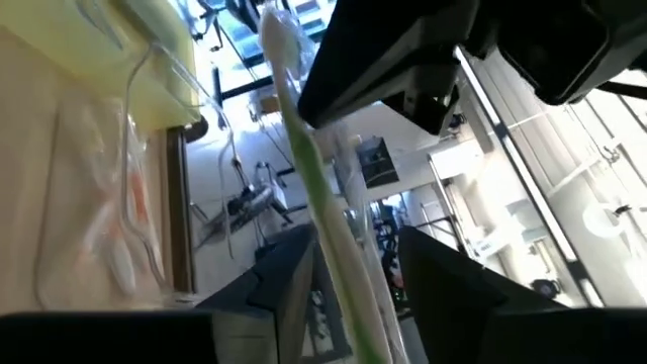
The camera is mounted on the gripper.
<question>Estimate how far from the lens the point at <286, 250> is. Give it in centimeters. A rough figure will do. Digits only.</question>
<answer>9</answer>
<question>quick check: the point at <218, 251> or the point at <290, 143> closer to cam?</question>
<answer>point at <290, 143></answer>
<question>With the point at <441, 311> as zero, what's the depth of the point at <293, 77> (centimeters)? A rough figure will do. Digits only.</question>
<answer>6</answer>
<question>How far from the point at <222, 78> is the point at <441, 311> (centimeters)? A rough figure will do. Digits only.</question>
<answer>371</answer>
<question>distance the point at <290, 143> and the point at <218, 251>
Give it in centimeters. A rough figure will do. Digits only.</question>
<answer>230</answer>
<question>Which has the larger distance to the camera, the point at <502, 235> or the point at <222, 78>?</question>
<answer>point at <502, 235></answer>
